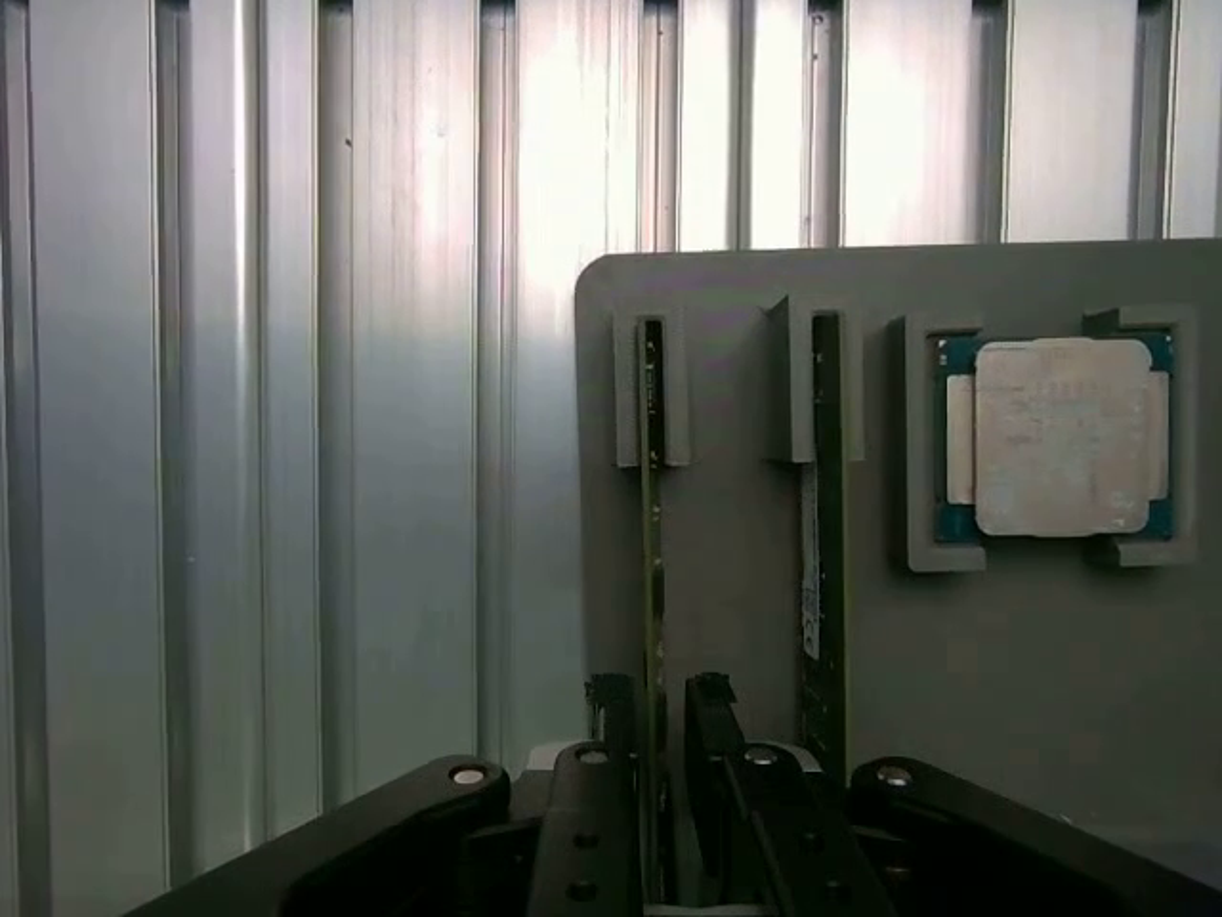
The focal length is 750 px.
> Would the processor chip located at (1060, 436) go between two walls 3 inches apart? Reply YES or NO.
YES
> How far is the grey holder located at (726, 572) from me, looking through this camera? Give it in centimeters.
17.7 centimeters
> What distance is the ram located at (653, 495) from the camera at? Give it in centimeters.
16.3 centimeters
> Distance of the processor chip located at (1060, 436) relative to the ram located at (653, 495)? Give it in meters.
0.090 meters
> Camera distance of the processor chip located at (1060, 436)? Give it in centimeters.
16.2 centimeters
